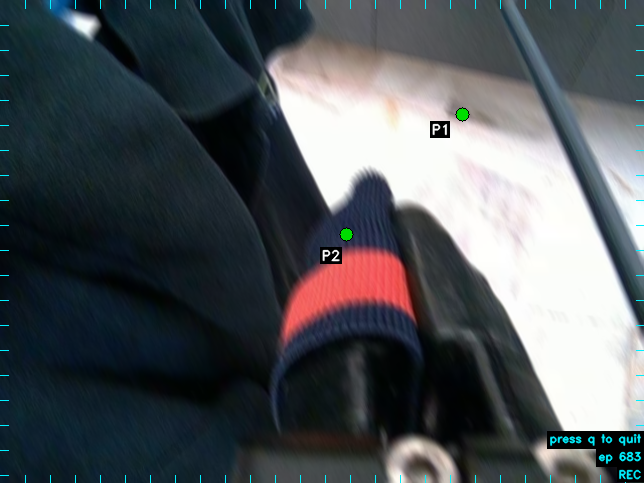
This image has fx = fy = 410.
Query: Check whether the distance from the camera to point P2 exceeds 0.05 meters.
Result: Yes.
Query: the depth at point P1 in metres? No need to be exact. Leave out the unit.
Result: 0.86
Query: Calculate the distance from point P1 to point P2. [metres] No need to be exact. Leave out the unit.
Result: 0.88
